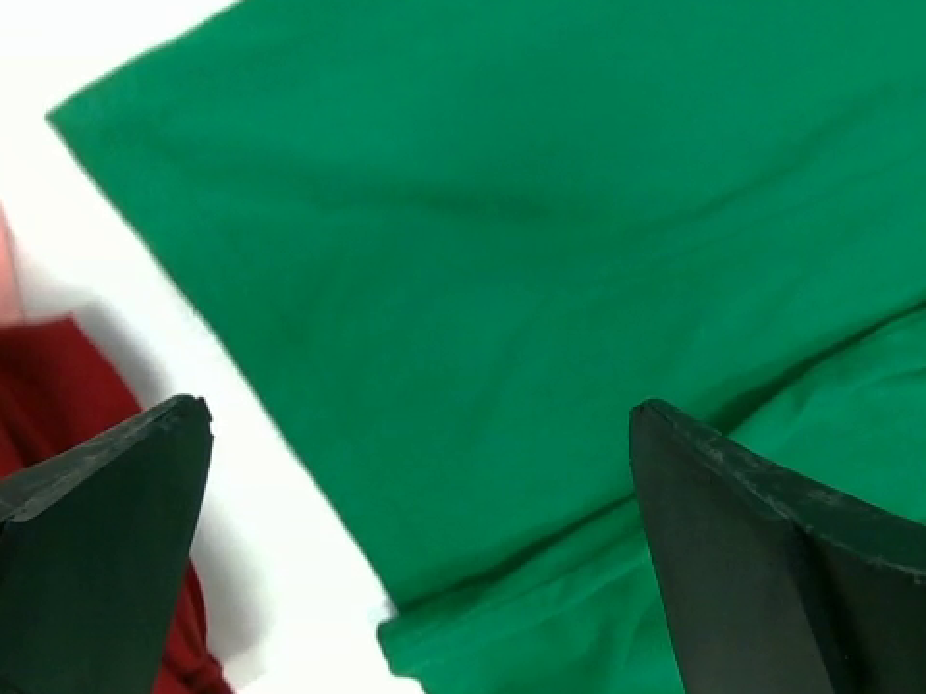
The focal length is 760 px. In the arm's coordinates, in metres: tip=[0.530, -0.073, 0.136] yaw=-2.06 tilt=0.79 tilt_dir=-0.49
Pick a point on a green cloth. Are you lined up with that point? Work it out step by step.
Green cloth: at (612, 130)
Spot straight below the gripper: (431, 339)
Gap right in the image ≈ 0.060 m
Gap up in the image ≈ 0.070 m
Image right, in the arm's axes = (cos(yaw), sin(yaw)) = (cos(-2.06), sin(-2.06)) = (-0.470, -0.883)
Image up, in the arm's axes = (-sin(yaw), cos(yaw)) = (0.883, -0.470)
Move = gap right × image right + gap up × image up = 0.060 × (-0.470, -0.883) + 0.070 × (0.883, -0.470) = (0.034, -0.086) m
Goal = tip + move = (0.530, -0.073) + (0.034, -0.086) = (0.564, -0.159) m
Distance to move = √(0.034² + (-0.086)²) = 0.092 m
Lined up (within 0.02 m)? 0.092 ≥ 0.02, so no
